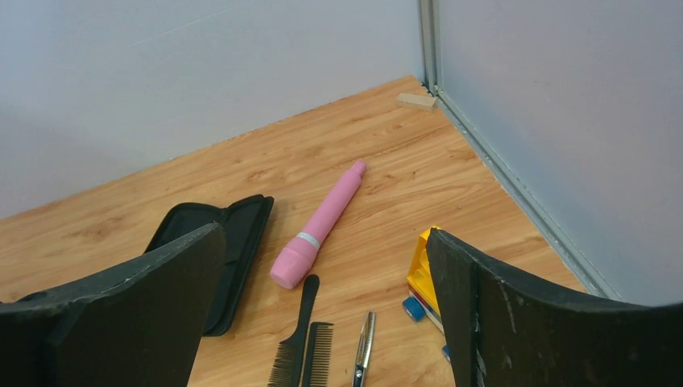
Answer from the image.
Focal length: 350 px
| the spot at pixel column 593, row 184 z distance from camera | 363 mm |
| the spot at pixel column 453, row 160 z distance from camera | 540 mm |
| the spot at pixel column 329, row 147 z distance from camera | 639 mm |
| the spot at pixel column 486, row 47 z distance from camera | 494 mm |
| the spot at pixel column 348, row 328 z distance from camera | 408 mm |
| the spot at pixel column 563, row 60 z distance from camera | 350 mm |
